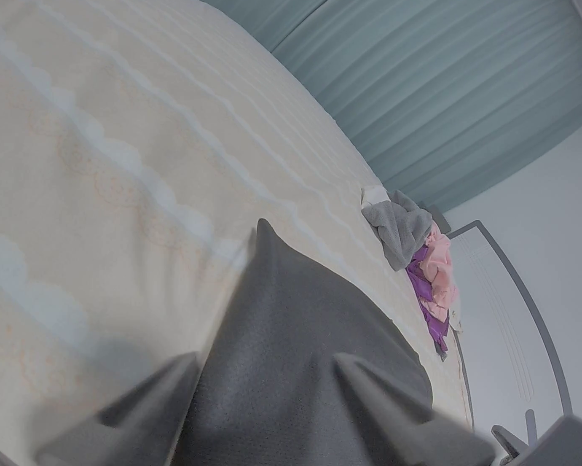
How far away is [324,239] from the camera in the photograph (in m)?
0.223

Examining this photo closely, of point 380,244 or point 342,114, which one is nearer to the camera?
point 380,244

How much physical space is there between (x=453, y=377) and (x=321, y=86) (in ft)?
5.301

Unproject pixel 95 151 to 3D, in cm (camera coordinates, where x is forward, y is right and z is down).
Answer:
(8.2, -9.7, -4.4)

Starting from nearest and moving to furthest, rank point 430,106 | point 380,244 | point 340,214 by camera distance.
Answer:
1. point 340,214
2. point 380,244
3. point 430,106

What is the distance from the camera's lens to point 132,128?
10.6cm

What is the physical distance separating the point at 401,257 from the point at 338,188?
0.179m

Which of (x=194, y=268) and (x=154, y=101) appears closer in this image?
(x=194, y=268)

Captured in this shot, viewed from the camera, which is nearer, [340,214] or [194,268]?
[194,268]

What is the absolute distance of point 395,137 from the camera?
1.383 metres

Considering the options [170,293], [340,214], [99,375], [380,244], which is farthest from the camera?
[380,244]

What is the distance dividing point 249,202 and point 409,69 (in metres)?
1.580

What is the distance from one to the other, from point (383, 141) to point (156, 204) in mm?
1615

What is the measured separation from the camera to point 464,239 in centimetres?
125.2

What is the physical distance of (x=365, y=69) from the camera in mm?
1170

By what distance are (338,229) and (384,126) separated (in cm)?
141.9

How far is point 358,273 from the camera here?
0.251 meters

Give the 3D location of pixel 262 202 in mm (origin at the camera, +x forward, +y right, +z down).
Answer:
(171, -22, -24)

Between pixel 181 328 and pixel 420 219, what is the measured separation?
0.467 m

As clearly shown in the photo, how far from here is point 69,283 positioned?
0.173 feet

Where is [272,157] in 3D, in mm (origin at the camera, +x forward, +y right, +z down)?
(229, -19, -81)

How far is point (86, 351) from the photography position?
4.7 cm

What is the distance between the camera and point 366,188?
0.492 metres
